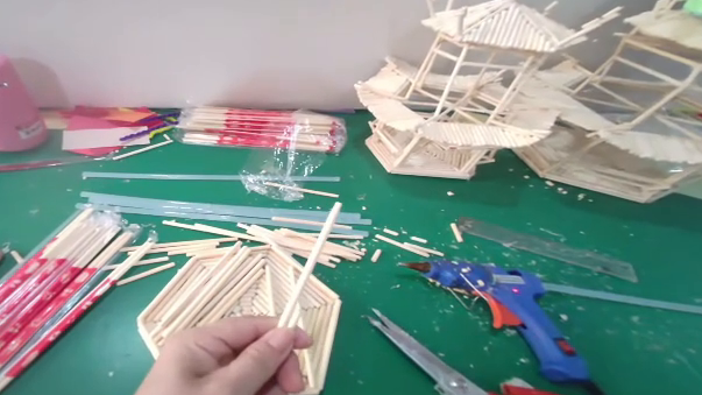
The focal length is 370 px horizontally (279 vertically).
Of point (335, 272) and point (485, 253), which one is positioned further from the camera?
point (485, 253)

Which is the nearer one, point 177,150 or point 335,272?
point 335,272

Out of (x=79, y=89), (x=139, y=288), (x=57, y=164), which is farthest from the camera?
(x=79, y=89)

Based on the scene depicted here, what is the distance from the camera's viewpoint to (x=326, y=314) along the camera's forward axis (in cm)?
32.3

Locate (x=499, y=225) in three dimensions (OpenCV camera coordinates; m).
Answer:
(0.155, 0.037, 0.483)

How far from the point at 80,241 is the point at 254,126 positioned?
27.7 centimetres

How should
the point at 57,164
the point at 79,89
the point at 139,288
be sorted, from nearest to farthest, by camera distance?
1. the point at 139,288
2. the point at 57,164
3. the point at 79,89

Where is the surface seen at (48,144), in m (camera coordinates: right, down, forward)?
(-0.361, -0.080, 0.360)

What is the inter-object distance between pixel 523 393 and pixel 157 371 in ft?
0.858

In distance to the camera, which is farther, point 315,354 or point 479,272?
point 479,272

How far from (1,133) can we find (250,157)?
0.287 meters

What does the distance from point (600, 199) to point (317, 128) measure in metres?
0.377

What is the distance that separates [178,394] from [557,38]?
447mm

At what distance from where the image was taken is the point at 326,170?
47.0 centimetres

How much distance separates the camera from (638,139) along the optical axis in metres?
0.475

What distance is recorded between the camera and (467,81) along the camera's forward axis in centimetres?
52.2

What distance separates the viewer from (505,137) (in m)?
0.432

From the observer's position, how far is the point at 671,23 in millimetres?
432

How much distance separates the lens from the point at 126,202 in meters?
0.338

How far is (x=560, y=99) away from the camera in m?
0.510

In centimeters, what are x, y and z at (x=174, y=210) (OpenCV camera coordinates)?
(-18.1, 2.0, 35.4)

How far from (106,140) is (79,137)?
35 mm

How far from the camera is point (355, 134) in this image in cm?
54.0
